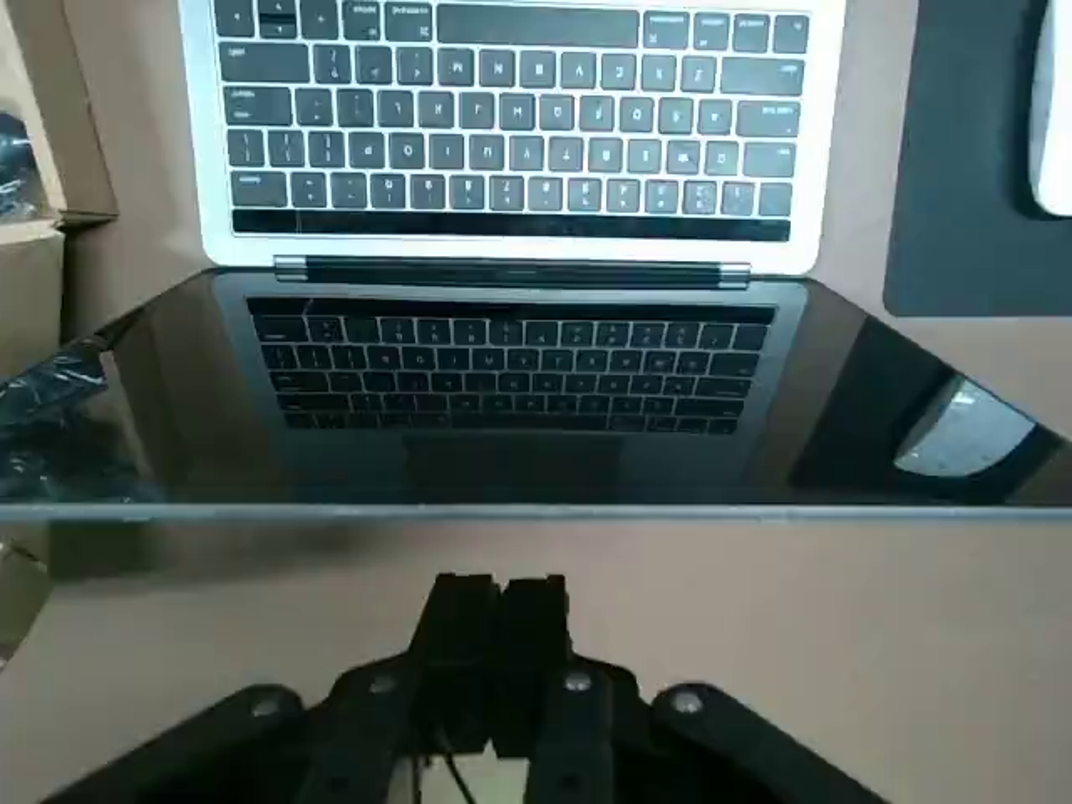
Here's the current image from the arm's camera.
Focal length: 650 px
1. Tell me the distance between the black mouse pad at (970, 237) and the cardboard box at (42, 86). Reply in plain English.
It comes to 0.442 m.
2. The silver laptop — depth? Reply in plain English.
About 0.319 m from the camera.
